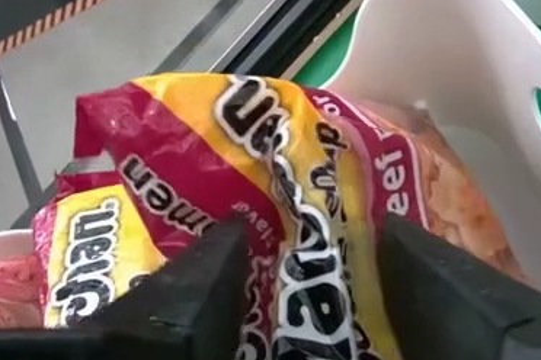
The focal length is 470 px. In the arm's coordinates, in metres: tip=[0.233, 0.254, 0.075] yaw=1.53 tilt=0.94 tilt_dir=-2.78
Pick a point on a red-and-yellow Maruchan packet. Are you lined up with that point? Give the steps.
Red-and-yellow Maruchan packet: at (282, 174)
Where the gripper would land if it went straight down: (313, 231)
Offset right in the image ≈ 0.002 m
Offset up in the image ≈ 0.005 m
Image right, in the arm's axes = (cos(yaw), sin(yaw)) = (cos(1.53), sin(1.53)) = (0.041, 0.999)
Image up, in the arm's axes = (-sin(yaw), cos(yaw)) = (-0.999, 0.041)
Move = offset right × image right + offset up × image up = 0.002 × (0.041, 0.999) + 0.005 × (-0.999, 0.041) = (-0.005, 0.002) m
Goal = tip + move = (0.233, 0.254) + (-0.005, 0.002) = (0.228, 0.256) m
Distance to move = √((-0.005)² + 0.002²) = 0.005 m
Lined up (within 0.02 m)? 0.005 < 0.02, so yes
